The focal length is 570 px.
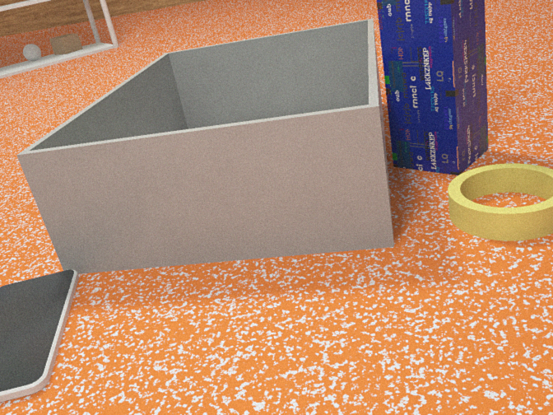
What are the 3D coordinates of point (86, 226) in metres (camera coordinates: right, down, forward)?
(-0.166, 0.017, 0.500)

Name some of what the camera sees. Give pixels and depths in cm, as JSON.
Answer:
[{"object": "phone", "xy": [11, 344], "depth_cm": 42.7}]

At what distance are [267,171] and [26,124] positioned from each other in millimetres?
838

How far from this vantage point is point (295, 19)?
175.5cm

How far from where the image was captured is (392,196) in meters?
0.550

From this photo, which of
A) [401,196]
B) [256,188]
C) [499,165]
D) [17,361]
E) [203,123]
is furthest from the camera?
[203,123]

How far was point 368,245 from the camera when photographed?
0.470 metres

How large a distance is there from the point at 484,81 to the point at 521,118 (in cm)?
12.9

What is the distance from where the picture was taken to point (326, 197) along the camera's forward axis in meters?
0.455

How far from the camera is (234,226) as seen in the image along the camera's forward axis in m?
0.479

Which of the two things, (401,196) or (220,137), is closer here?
(220,137)

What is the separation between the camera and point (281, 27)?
1656 millimetres

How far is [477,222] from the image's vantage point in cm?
45.1

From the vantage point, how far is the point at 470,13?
0.523m

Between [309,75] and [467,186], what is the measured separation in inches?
14.50

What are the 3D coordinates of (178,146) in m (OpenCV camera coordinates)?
(-0.077, -0.049, 0.453)

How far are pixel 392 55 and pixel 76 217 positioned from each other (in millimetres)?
332

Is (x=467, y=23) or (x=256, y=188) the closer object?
(x=256, y=188)
